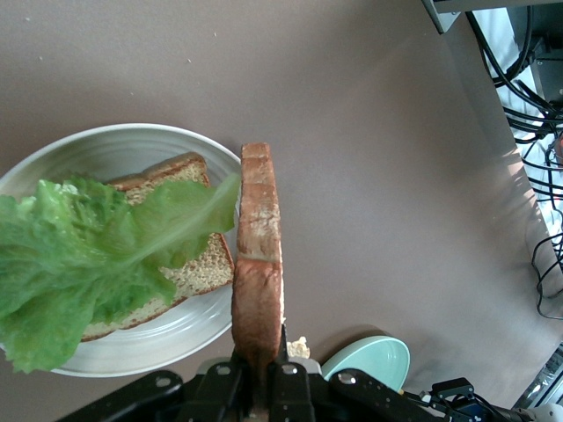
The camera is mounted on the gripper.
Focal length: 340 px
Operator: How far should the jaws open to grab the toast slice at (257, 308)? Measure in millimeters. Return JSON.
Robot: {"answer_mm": 16}
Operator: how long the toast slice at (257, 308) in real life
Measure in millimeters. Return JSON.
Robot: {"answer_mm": 104}
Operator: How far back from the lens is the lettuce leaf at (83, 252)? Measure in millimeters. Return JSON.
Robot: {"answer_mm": 192}
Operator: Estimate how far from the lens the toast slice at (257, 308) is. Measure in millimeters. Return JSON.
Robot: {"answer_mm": 116}
